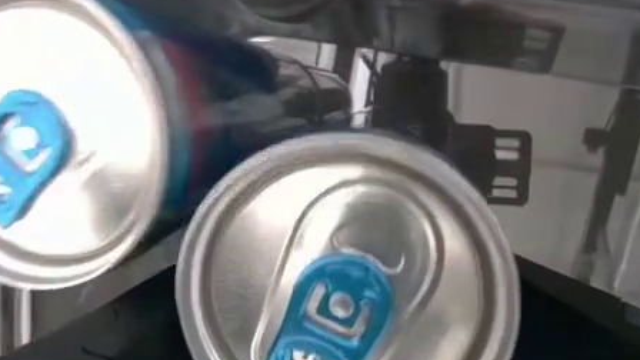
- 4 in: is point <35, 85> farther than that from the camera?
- no
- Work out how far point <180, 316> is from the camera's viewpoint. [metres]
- 0.072 m
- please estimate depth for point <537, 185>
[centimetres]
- 18.6 cm
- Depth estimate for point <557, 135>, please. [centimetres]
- 18.1 cm
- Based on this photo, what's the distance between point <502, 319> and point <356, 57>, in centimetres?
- 14.3 cm
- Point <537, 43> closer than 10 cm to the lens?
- no
